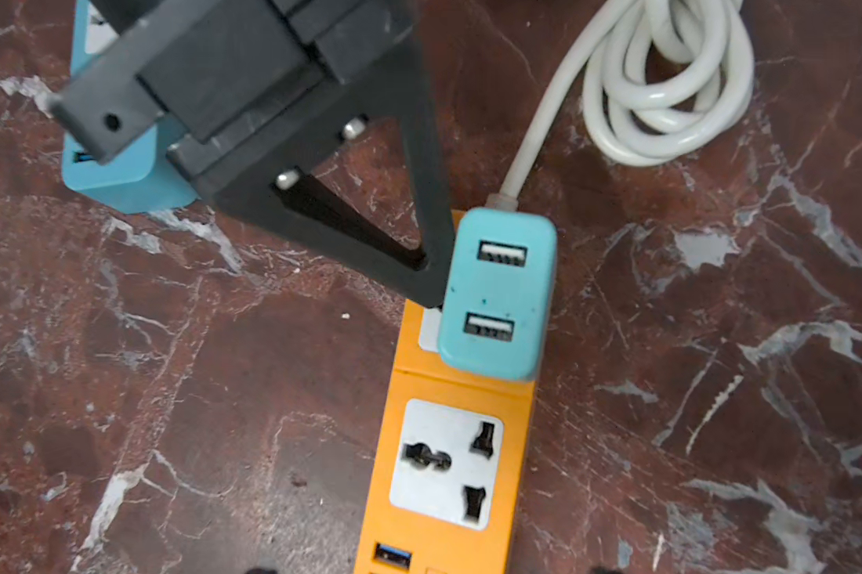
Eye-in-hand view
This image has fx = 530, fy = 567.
From the viewpoint of this photo, the teal plug is 13.4 centimetres away.
In reality, the teal plug is 2.6 centimetres wide.
The actual length of the teal plug is close to 4.0 centimetres.
The range from the camera to the yellow adapter is 17.3 centimetres.
